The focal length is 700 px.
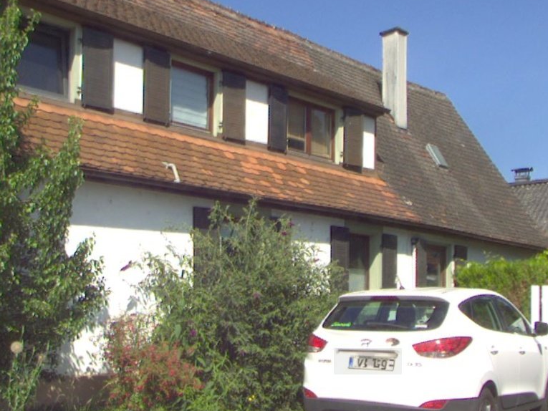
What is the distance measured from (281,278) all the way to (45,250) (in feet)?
10.0

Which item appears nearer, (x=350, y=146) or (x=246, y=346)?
(x=246, y=346)

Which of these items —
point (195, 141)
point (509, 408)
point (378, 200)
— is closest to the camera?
point (509, 408)

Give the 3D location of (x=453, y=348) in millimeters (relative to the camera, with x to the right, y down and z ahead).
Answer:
(1667, 1300, 6766)

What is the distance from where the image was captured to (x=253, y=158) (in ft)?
40.0

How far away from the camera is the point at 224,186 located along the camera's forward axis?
35.0 ft

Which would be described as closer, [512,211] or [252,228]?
[252,228]

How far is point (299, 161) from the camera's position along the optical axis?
526 inches

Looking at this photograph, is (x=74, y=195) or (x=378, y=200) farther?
(x=378, y=200)

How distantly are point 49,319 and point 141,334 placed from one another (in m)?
1.50

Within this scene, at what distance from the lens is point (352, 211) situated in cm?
1283

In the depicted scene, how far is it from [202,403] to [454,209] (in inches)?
402

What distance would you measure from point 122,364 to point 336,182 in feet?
22.9

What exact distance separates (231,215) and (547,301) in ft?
18.0

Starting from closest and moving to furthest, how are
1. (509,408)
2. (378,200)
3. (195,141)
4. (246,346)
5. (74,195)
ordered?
(74,195) < (509,408) < (246,346) < (195,141) < (378,200)

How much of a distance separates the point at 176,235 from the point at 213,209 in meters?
0.98

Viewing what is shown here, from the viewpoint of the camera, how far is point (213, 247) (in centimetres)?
961

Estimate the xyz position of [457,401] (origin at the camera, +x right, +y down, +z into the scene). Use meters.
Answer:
(1.66, 1.73, 6.53)

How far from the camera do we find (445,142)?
19855 millimetres

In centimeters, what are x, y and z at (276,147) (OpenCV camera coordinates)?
(2, -98, 1299)

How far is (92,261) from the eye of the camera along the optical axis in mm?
7738

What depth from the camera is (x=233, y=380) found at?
8.64 metres

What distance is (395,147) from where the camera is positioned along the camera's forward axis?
17.0 metres
